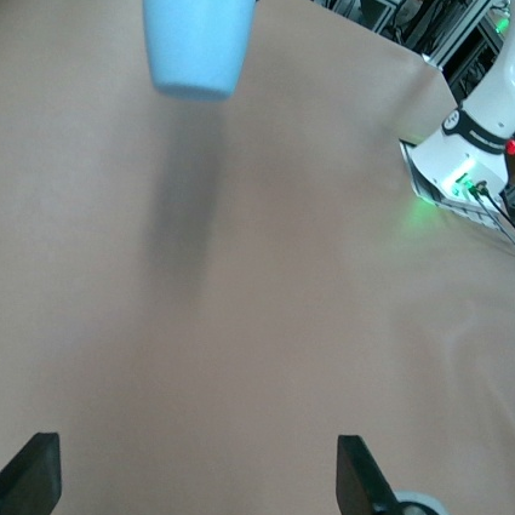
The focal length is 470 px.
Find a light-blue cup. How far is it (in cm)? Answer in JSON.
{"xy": [198, 11], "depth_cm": 32.2}
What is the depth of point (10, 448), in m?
0.393
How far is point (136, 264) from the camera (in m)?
0.563
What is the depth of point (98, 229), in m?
0.573
